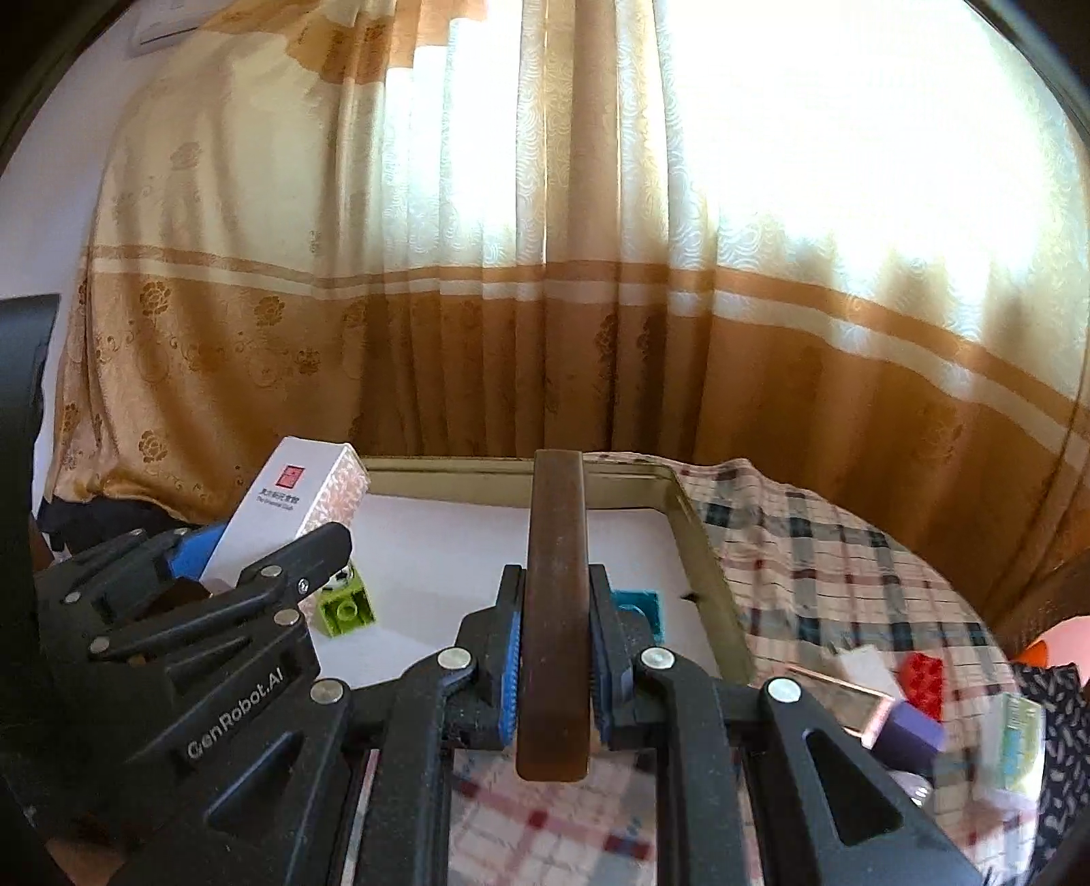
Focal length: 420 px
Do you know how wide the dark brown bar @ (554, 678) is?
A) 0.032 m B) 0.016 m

B

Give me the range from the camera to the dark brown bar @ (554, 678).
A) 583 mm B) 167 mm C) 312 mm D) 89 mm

D

